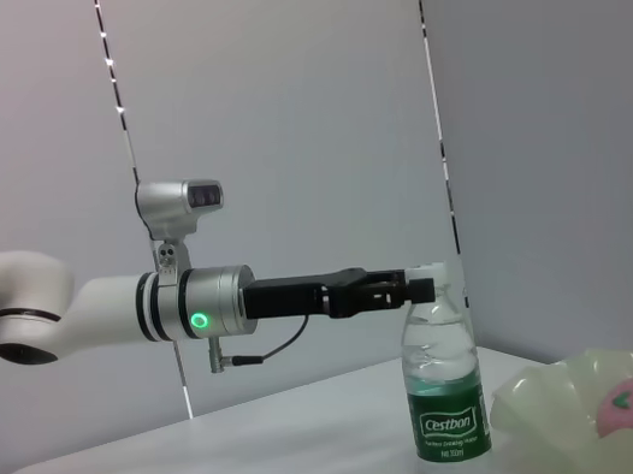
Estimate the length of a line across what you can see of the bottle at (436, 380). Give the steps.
Real size ~ 5.6 cm
Opposite edges: (406, 385), (479, 374)
Apparent size = sqrt((479 - 406)**2 + (385 - 374)**2) = 74 px
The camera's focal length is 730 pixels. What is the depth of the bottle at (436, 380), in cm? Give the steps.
Depth = focal length * real size / apparent size = 730 * 5.6 / 74 = 55.2 cm
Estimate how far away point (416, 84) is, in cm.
97.2
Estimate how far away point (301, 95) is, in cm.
92.1
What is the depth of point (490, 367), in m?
0.894
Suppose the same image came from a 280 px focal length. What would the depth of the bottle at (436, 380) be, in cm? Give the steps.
Depth = focal length * real size / apparent size = 280 * 5.6 / 74 = 21.2 cm
